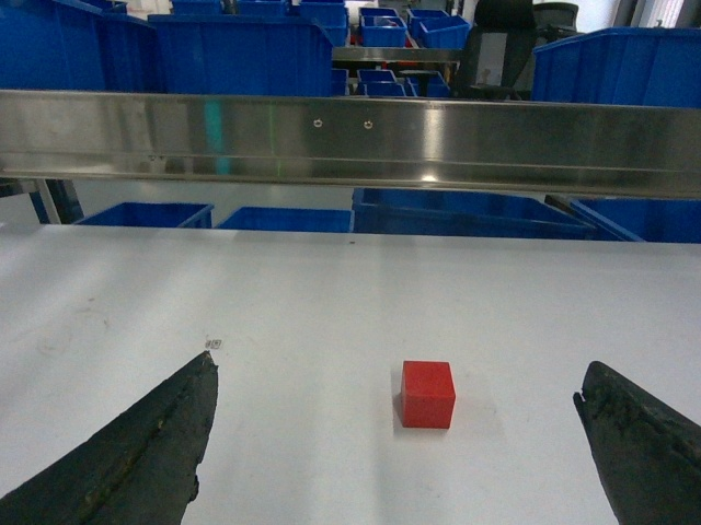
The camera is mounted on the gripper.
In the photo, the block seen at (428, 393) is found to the right of the gripper.
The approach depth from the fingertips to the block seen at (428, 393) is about 15.2 centimetres.
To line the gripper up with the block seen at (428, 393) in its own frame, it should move 3.8 centimetres to the right and 16.1 centimetres down.
